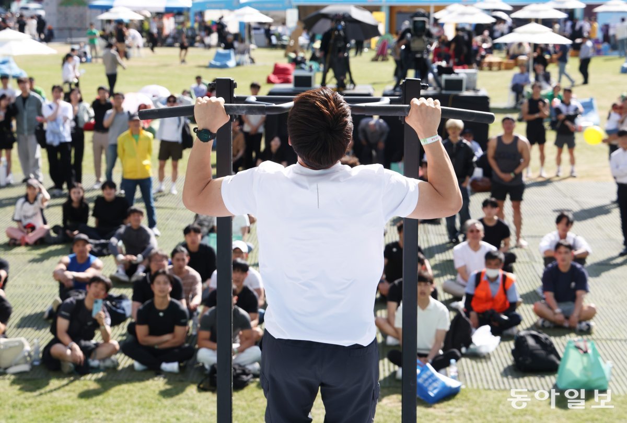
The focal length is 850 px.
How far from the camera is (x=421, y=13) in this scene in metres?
19.8

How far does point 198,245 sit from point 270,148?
5297mm

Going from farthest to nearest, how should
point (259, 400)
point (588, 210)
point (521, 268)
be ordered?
point (588, 210)
point (521, 268)
point (259, 400)

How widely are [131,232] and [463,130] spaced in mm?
6456

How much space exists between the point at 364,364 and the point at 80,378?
5219mm

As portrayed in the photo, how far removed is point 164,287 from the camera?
295 inches

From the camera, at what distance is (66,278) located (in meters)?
8.58

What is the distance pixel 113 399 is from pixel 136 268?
306 cm

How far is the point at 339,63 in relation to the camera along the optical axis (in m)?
16.5

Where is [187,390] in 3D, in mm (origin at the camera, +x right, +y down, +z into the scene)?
(-1058, 1506, 7156)

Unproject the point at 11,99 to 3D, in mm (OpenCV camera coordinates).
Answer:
(-4880, -1809, 13727)

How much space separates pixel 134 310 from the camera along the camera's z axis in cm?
801

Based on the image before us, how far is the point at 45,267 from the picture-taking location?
33.8 ft

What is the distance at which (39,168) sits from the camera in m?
13.8

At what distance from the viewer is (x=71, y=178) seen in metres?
13.3

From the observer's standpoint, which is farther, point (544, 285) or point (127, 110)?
point (127, 110)

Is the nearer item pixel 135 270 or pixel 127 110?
pixel 135 270

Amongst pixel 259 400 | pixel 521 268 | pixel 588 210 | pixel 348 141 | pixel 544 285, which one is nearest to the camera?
pixel 348 141

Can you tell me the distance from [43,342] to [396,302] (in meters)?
3.35

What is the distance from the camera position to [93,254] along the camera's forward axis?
10.6 meters

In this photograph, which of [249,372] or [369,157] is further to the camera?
[369,157]

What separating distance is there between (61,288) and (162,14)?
1540 inches

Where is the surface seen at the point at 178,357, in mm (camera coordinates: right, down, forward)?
(-1193, 1290, 7508)
